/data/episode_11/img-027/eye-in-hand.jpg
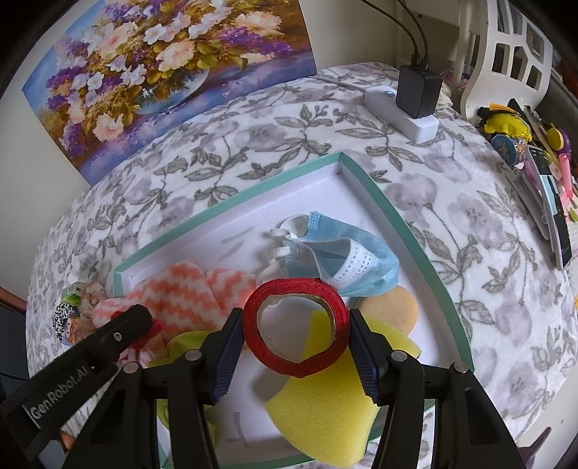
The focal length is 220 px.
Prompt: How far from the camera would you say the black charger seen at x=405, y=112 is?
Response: It's about 217 mm away.

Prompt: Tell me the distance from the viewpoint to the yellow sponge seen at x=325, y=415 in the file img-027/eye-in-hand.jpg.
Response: I'd estimate 103 mm.

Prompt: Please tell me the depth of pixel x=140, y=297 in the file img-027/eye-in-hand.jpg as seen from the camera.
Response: Depth: 159 mm.

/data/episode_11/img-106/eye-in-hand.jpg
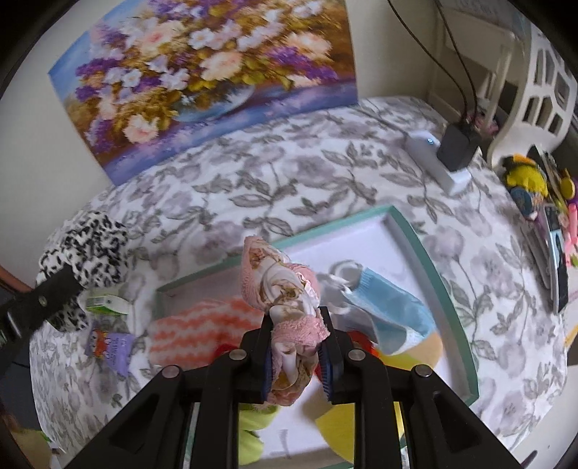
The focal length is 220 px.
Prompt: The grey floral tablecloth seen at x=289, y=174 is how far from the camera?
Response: It's 303 mm away.

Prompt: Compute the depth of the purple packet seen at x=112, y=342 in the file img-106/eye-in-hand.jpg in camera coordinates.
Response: Estimated at 212 mm.

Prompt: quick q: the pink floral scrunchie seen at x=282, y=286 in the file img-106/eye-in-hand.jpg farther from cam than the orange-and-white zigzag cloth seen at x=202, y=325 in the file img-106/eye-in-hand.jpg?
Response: Nope

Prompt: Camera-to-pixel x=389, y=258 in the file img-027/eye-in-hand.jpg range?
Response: The camera is 132 mm from pixel x=389, y=258 in the file img-027/eye-in-hand.jpg.

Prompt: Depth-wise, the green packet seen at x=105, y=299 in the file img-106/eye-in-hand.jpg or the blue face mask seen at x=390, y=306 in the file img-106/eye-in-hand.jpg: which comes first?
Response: The blue face mask, I think.

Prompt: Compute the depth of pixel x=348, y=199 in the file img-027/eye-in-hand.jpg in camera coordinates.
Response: 209 mm, roughly.

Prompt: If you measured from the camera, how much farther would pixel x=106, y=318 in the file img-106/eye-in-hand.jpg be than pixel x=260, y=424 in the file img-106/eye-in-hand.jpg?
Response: 105 mm farther.

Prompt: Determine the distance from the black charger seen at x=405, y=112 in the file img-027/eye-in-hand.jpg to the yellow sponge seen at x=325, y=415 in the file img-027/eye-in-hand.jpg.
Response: Looks like 325 mm.

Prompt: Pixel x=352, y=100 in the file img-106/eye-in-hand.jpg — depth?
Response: Somewhere near 360 mm.

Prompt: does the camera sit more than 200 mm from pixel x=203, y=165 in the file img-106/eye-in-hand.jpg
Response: Yep

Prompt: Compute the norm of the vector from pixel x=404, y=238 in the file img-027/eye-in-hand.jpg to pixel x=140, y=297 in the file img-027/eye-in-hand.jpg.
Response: roughly 232 mm

